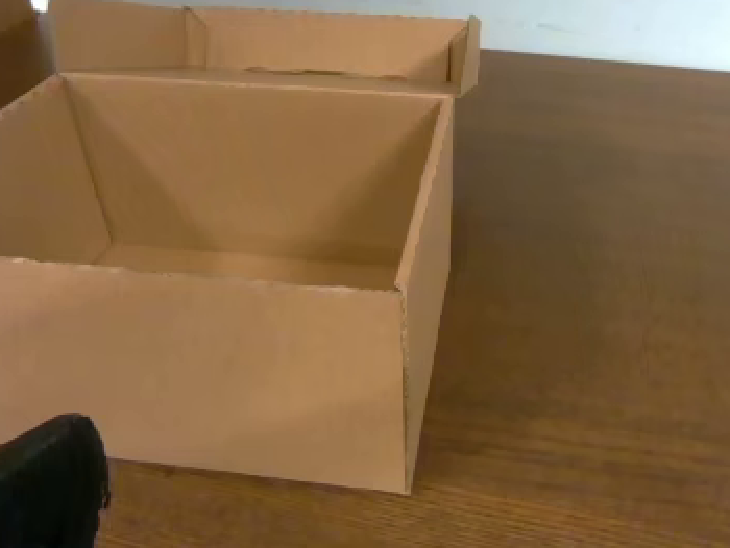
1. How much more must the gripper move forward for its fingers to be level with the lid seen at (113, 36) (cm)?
30.2 cm more.
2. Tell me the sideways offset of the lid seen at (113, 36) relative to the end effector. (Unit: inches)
For the lid seen at (113, 36): 7.1 in left.
